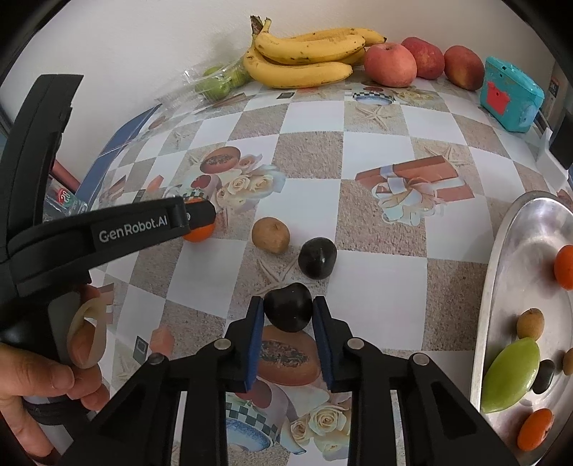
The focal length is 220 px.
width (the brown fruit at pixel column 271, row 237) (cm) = 2.7
